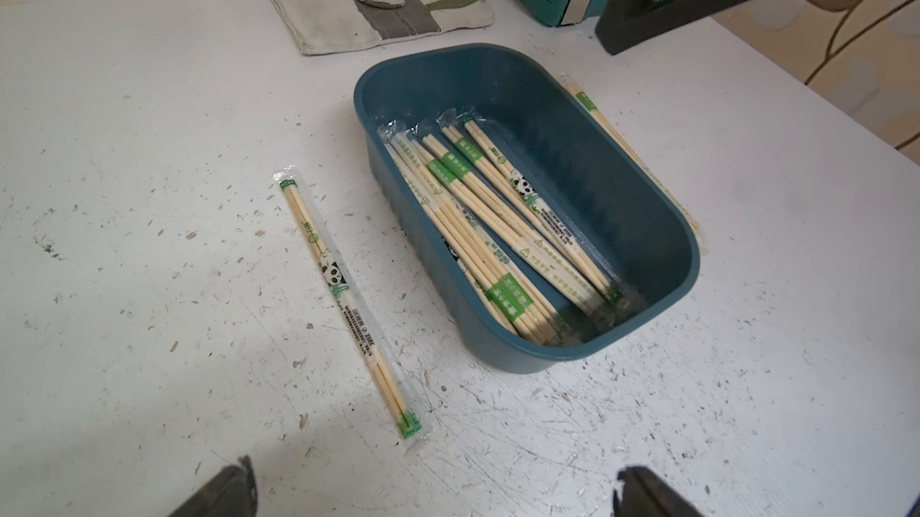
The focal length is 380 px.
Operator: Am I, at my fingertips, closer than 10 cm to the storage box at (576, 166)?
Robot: no
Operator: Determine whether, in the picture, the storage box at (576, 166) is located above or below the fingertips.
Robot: above
